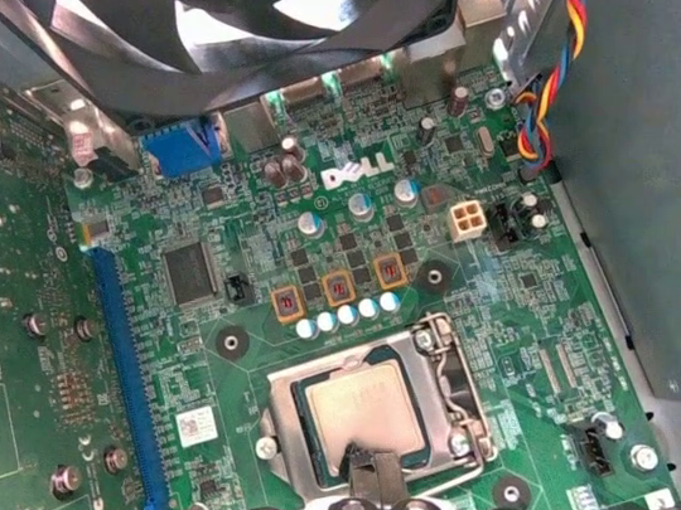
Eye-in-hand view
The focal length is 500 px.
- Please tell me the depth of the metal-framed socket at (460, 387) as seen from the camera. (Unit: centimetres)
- around 16.6 centimetres
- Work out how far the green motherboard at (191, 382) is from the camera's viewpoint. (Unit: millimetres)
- around 176 millimetres
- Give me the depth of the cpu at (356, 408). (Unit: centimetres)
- around 16.3 centimetres
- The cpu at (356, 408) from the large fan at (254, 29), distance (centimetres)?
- around 11.8 centimetres
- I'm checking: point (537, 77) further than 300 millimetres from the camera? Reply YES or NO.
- NO
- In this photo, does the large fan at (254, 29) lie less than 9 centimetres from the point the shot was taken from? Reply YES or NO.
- NO
